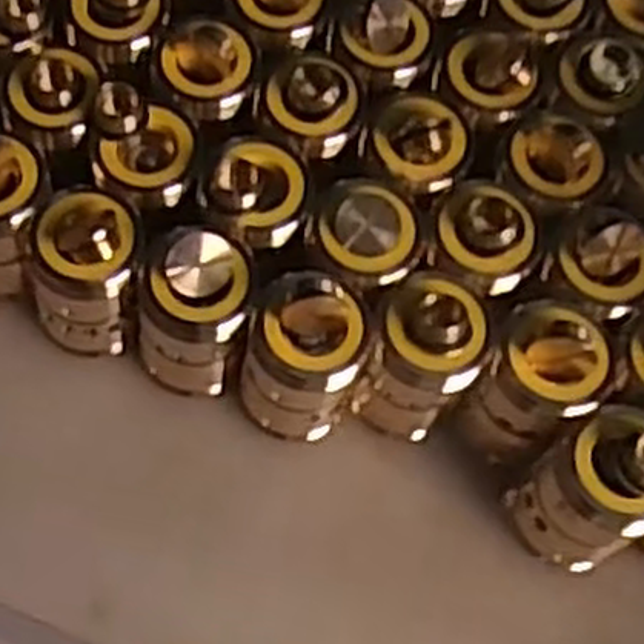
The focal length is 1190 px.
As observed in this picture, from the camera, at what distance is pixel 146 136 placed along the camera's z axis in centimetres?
39.9

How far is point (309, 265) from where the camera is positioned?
40.1 centimetres

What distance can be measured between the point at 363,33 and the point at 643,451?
0.170 m

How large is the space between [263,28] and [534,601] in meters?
0.219

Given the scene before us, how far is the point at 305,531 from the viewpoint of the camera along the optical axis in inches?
16.23

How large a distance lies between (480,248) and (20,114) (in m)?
0.161

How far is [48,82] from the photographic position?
1.317ft

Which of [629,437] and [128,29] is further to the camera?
[128,29]

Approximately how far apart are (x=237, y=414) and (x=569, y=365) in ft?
0.389

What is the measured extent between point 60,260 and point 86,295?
0.016 m

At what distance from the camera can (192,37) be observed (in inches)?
16.01

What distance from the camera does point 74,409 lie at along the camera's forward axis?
16.55 inches

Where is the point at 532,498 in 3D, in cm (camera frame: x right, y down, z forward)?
(6.8, 5.8, 40.0)

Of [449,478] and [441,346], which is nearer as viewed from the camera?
[441,346]

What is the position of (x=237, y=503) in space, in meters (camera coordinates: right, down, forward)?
(-0.030, 0.063, 0.414)

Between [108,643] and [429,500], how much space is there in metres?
0.121

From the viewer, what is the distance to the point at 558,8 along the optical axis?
438mm

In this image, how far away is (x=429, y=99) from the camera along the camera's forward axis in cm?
41.7

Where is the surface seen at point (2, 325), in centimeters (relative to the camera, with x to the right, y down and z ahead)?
(-11.8, 0.1, 42.9)

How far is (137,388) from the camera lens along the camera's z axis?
428 mm
